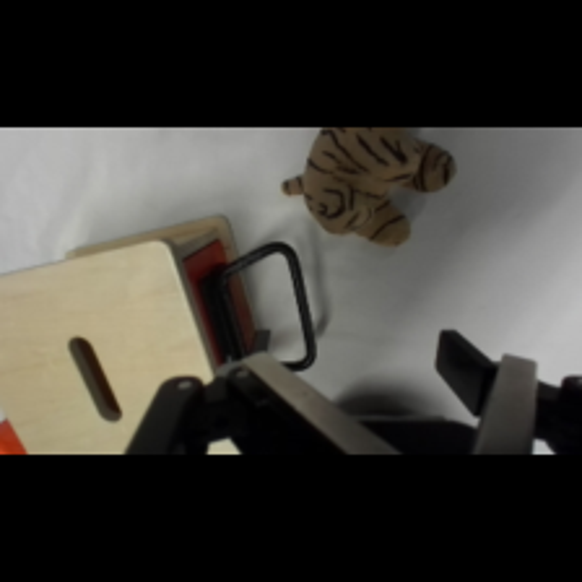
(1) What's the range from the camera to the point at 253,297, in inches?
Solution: 11.1 inches
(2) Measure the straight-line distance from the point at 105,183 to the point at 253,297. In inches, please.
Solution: 6.2 inches
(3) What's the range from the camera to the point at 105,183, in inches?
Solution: 10.4 inches
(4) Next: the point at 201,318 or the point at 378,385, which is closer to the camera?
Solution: the point at 201,318
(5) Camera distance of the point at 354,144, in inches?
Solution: 7.1 inches
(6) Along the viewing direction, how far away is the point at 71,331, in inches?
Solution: 7.5 inches
